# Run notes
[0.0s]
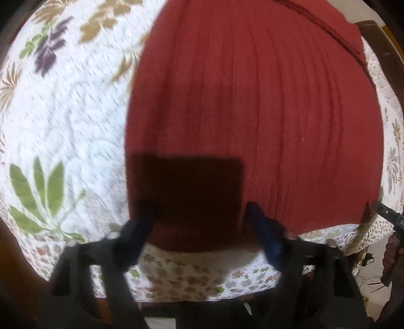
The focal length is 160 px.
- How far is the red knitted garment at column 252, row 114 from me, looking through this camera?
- ~4.6 inches.
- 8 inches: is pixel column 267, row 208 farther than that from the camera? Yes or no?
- No.
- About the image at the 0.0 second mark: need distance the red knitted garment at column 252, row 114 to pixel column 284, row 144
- ~1.6 inches.
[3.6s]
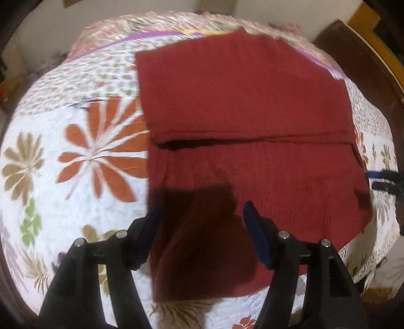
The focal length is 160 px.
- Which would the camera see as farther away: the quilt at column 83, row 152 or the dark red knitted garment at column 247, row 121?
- The dark red knitted garment.
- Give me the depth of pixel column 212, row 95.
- ~8.1 inches.
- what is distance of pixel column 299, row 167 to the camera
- ~8.0 inches.
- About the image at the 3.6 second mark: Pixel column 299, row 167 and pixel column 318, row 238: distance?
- ~4.8 inches.
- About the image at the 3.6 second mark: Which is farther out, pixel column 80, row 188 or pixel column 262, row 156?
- Pixel column 262, row 156.
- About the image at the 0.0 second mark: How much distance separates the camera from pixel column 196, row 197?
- ~4.8 inches.
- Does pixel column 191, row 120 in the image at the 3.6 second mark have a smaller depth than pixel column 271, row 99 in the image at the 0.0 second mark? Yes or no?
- No.
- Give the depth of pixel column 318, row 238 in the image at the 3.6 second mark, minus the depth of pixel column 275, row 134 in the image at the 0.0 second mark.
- 2.1 inches.
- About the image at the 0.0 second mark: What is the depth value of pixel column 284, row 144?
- ~4.9 inches.
